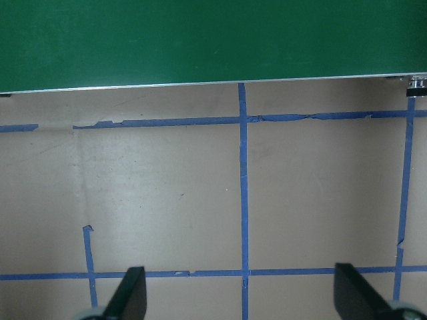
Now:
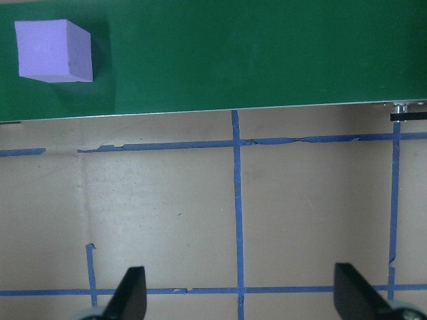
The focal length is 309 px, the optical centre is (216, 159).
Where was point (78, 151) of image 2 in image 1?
[73, 127]
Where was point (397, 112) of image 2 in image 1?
[415, 87]
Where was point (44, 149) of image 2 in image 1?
[36, 125]
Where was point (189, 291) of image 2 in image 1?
[191, 273]
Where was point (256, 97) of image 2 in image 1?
[267, 68]
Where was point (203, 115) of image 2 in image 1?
[208, 89]
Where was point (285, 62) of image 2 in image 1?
[299, 29]
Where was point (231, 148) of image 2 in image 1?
[238, 125]
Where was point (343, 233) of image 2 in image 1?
[352, 214]
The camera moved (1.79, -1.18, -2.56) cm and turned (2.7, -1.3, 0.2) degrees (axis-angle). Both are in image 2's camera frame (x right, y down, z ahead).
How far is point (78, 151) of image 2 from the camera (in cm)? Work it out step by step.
In image 1: (73, 127)
Lens distortion: small
Corrected for the turn = (73, 127) rotated by (-2.7, 1.3, -0.2) degrees = (82, 142)
Parallax in y = 142 - 151 = -9 px, too small to triangulate
Estimated depth ~ 48.8 cm
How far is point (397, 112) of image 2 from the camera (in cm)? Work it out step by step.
In image 1: (415, 87)
Lens distortion: small
Corrected for the turn = (415, 87) rotated by (-2.7, 1.3, -0.2) degrees = (423, 101)
Parallax in x = 423 - 397 = 26 px
Pixels from centre = 423 - 216 = 207 px
Depth = (focal length * move right - pixels from centre * move ahead) / parallax = (309 * 1.79 - 207 * (-2.56)) / 26 = (553.11 - (-529.92)) / 26 = 1083.03 / 26 = 41.7 cm
